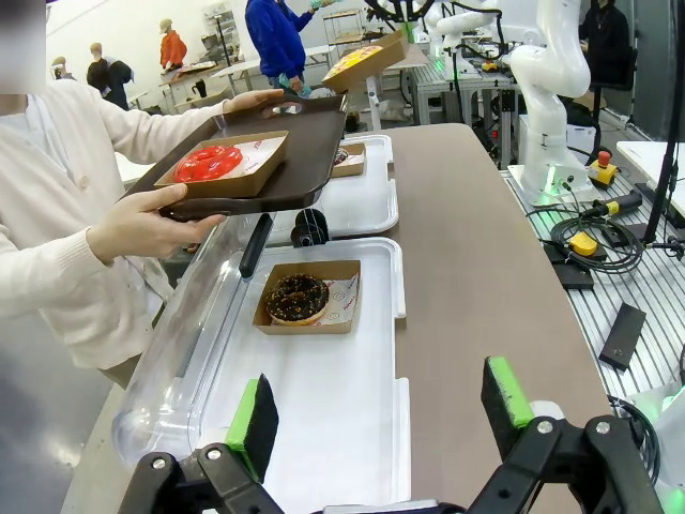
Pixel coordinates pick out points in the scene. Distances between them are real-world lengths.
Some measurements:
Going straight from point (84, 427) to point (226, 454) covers 192.9 cm.
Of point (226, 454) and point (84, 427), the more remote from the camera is point (84, 427).
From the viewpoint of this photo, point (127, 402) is 28.8 cm away.
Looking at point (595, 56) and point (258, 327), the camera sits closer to point (258, 327).
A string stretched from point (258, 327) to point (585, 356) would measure 44.0 cm.
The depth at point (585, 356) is 41.9 cm.
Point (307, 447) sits 39.9 cm from the camera.
